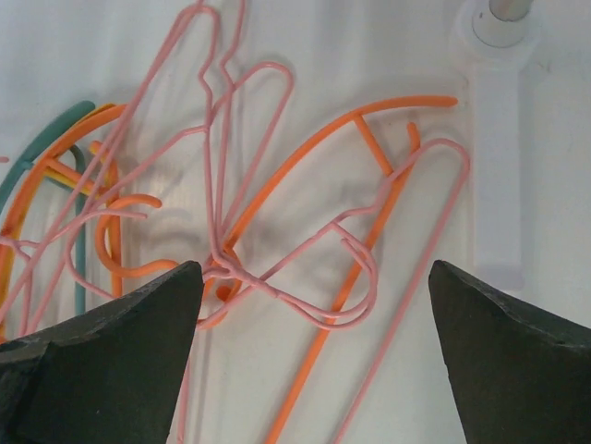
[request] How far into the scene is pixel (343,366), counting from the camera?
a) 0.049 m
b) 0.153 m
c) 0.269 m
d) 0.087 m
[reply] c)
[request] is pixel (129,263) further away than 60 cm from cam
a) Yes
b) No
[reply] b)
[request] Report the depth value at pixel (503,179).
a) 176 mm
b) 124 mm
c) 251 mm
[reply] c)
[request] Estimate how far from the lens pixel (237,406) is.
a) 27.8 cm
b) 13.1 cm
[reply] a)
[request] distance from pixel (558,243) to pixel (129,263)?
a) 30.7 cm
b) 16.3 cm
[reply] a)
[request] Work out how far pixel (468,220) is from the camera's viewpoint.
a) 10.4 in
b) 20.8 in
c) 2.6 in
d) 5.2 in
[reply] a)
